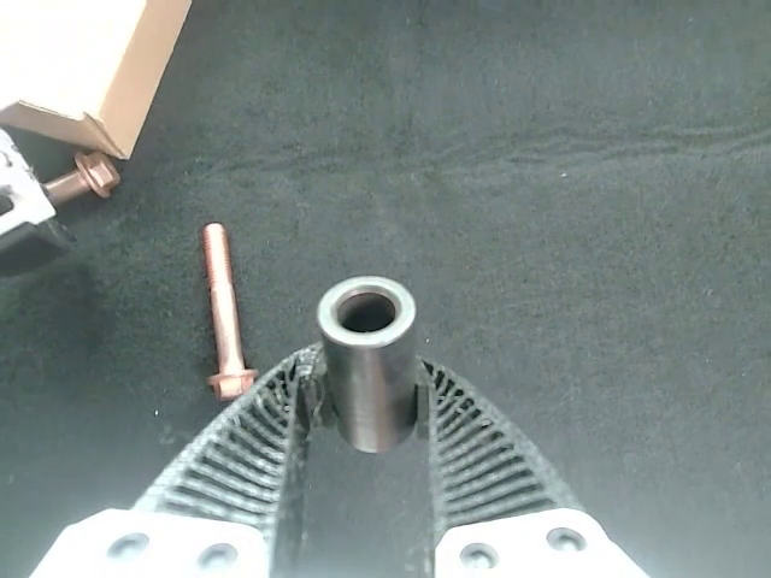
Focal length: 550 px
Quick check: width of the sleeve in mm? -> 18 millimeters, roughly.
